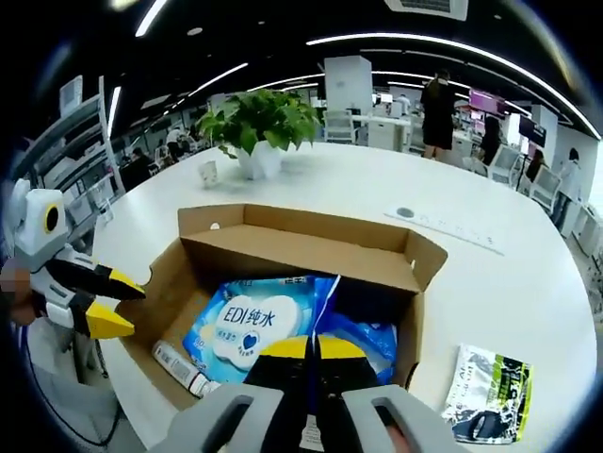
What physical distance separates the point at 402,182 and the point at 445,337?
464mm

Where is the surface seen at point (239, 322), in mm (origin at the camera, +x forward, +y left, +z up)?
(159, 63, -71)

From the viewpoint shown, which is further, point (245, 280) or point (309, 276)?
point (245, 280)

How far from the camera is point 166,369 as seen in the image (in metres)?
0.144

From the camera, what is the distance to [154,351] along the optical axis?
0.157 metres

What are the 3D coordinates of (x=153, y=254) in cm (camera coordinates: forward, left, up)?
(34.9, 35.8, -2.7)

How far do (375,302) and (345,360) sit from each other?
0.095m

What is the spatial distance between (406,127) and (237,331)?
3.325 meters

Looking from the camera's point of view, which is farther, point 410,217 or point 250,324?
point 410,217

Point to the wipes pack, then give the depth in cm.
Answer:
(249, 320), 15.6 cm

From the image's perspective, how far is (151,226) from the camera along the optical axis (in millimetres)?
452

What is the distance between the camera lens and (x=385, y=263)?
217mm

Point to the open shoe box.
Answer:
(284, 247)

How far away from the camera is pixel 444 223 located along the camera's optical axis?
359mm

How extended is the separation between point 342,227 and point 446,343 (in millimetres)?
225

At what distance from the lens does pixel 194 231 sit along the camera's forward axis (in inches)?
10.07

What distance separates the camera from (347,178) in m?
0.559

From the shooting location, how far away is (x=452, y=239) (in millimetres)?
318

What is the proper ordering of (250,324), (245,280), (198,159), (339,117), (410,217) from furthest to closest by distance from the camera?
(339,117), (198,159), (410,217), (245,280), (250,324)
